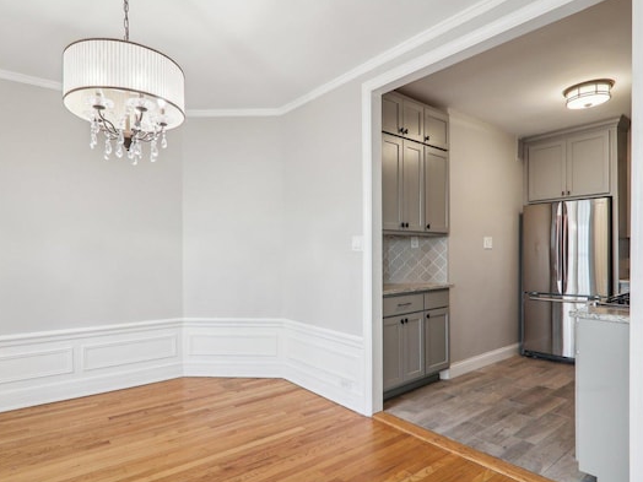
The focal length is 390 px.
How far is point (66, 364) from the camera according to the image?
3.18m

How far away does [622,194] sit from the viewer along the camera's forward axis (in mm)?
4252

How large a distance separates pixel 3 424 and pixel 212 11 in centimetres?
317

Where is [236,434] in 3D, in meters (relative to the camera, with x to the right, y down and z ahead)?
(-0.58, 1.32, 2.61)

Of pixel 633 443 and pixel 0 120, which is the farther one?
pixel 0 120

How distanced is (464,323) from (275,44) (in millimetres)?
3165

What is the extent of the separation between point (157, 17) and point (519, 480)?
3.37 meters

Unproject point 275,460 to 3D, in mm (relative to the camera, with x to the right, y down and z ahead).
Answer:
(-278, 1315, 2305)

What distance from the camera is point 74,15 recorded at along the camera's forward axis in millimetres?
2295

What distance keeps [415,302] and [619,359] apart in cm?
159

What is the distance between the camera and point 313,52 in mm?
2789

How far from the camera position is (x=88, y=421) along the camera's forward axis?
2776mm

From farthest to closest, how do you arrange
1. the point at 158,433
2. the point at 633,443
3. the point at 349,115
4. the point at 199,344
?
the point at 199,344, the point at 349,115, the point at 158,433, the point at 633,443

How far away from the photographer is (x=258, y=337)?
12.5 ft

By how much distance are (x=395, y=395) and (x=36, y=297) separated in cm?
309

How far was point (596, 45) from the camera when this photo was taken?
2.82 metres

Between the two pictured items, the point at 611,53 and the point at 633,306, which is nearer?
the point at 633,306

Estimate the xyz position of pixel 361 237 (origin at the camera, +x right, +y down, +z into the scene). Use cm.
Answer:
(30, -3, 301)

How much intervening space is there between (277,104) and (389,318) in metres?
2.25

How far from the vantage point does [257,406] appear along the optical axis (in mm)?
3077

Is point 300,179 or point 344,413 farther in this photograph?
point 300,179

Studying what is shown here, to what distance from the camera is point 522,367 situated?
4241 millimetres

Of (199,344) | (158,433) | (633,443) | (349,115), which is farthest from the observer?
(199,344)
